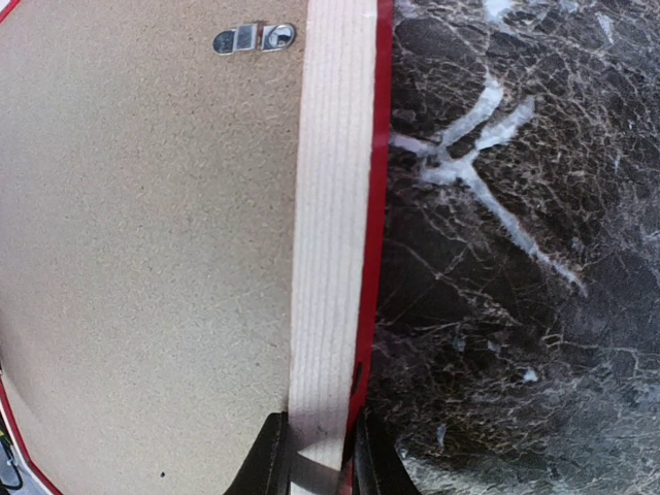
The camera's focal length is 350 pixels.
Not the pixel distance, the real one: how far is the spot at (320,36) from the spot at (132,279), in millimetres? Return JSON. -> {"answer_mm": 95}
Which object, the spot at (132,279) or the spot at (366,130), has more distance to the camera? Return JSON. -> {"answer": "spot at (132,279)"}
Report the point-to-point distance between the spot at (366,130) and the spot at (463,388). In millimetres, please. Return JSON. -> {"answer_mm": 71}
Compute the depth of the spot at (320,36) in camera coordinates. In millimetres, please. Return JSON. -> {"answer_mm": 66}
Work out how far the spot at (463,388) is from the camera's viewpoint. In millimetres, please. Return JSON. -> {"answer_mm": 86}
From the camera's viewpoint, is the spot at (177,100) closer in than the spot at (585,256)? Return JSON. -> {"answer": false}
